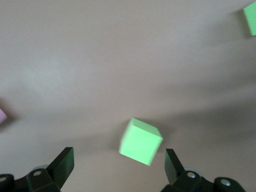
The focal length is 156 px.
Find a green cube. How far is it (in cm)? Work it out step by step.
Pixel: (140, 140)
Edges: (133, 159), (148, 124)
Apparent span = √((148 − 133)² + (159 − 124)²) = 38 px
Real span ≈ 7.5 cm
Depth = focal length × real span / apparent span = 156 × 7.5 / 38 = 30.8 cm
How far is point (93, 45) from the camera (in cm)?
32.7
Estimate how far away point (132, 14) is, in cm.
31.9
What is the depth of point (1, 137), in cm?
35.1
